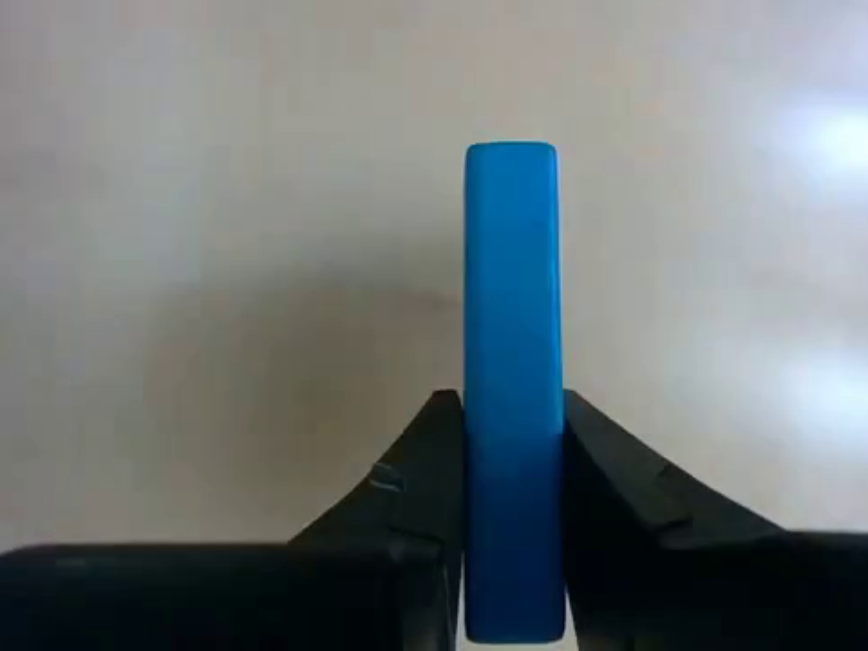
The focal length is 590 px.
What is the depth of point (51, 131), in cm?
11.1
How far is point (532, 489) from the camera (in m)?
0.08
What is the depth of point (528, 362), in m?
0.09
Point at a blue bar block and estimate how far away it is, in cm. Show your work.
Location: (516, 415)
Endpoints: (465, 393), (561, 393)
Span in pixels = 561 - 465 = 96 px
Actual span ≈ 1.4 cm
Distance from the camera = focal length · actual span / span in pixels = 590 · 1.4 / 96 = 8.6 cm
